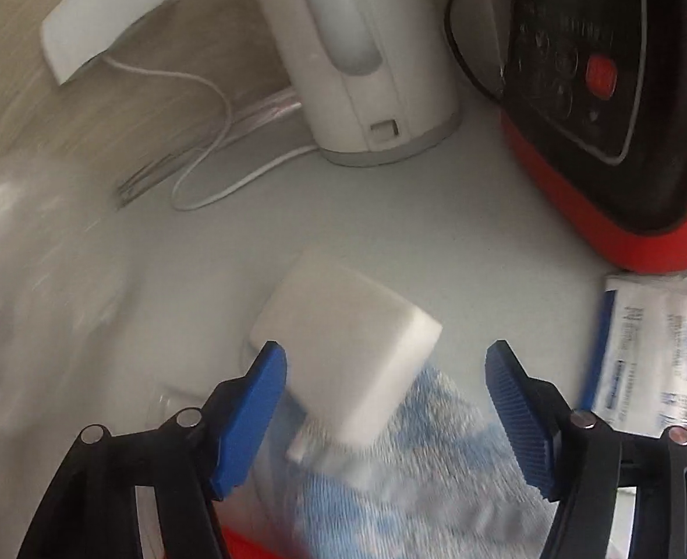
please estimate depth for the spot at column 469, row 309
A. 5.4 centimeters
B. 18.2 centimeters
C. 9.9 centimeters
B
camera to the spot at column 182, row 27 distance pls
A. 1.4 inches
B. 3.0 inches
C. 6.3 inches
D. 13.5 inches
D
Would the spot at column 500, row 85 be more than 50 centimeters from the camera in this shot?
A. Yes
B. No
B
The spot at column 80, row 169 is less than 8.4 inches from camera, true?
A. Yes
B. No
B
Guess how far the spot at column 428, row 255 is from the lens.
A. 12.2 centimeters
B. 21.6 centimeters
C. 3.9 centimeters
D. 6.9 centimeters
B
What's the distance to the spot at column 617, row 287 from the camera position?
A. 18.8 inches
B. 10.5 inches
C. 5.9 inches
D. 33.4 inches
C
